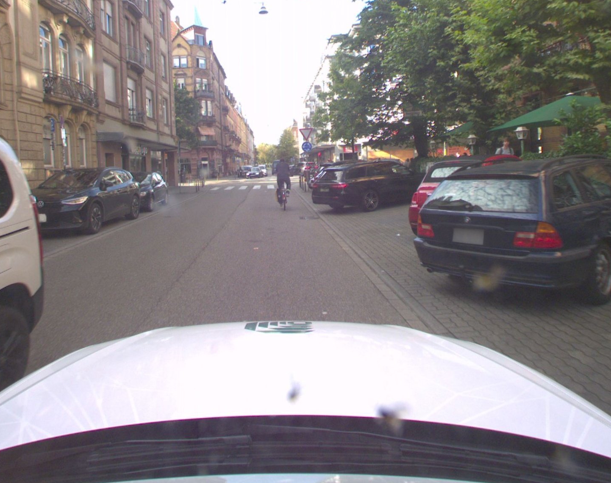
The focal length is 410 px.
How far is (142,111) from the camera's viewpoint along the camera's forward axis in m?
24.7

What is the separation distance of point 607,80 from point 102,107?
19411mm

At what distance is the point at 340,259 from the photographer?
6783mm

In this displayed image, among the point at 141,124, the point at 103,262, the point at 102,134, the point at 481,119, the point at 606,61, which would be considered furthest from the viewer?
the point at 141,124

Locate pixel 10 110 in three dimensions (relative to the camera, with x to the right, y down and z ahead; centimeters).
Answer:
(-953, -407, 1198)

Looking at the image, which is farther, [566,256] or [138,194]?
[138,194]

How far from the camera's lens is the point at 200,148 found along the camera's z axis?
54367 millimetres

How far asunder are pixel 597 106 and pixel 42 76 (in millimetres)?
17383

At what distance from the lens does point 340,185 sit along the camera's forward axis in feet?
40.2

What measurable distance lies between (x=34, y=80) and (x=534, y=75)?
15.7 m

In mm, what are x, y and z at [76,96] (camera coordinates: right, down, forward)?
(-9882, -6034, 16111)

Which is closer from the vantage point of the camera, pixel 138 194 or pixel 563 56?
pixel 563 56

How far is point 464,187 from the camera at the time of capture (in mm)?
5360

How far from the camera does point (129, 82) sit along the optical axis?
2298 centimetres

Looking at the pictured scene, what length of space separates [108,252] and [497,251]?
6387 millimetres

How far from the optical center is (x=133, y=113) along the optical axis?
79.0 ft

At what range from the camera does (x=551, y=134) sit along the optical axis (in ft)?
57.6

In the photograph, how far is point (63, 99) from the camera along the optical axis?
14.2m

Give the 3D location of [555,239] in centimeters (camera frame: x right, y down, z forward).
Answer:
(228, -5, 404)

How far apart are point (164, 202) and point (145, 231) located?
7.38 m

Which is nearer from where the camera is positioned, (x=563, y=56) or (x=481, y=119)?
(x=563, y=56)

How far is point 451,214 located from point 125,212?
9.77 meters

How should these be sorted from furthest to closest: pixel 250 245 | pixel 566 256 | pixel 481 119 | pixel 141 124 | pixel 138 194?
pixel 141 124, pixel 481 119, pixel 138 194, pixel 250 245, pixel 566 256
